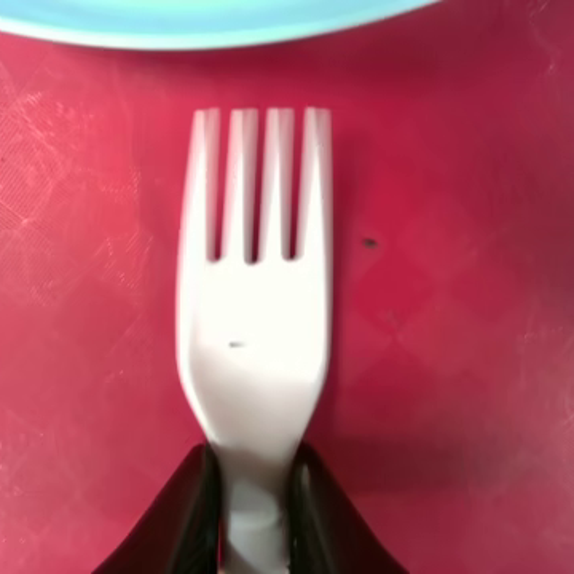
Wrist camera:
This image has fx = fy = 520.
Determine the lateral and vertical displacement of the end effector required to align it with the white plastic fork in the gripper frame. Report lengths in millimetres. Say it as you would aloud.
zero millimetres to the right and thirty-two millimetres up
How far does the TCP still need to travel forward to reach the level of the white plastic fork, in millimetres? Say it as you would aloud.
five millimetres
